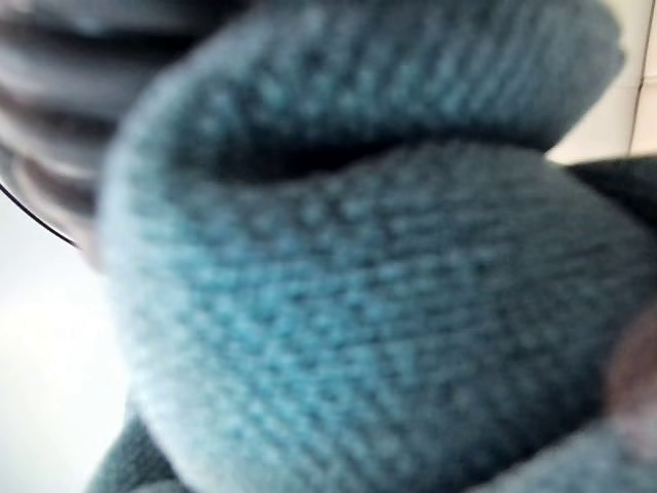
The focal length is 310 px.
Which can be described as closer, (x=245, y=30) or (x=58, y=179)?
(x=245, y=30)

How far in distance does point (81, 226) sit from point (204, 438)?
51 millimetres

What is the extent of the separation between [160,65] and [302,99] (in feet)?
0.08

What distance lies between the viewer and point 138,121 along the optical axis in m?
0.05

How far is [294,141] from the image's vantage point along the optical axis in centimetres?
4.8

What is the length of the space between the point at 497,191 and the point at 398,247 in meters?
0.02

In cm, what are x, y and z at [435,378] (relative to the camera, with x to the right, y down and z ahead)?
(1.7, 1.7, 4.4)

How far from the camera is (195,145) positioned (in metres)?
0.05

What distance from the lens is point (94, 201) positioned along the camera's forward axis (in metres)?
0.06

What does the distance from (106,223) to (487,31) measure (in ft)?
0.22

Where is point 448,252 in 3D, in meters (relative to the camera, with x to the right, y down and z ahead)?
(0.019, -0.001, 0.045)

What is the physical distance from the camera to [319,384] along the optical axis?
45mm

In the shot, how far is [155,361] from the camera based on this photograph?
53 millimetres

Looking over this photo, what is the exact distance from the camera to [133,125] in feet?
0.16

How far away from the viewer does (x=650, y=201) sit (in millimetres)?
49

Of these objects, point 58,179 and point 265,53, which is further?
point 58,179

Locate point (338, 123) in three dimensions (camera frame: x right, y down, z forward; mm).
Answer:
(3, -21, 48)

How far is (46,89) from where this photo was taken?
5.3 cm

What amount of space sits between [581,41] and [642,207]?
0.03 metres
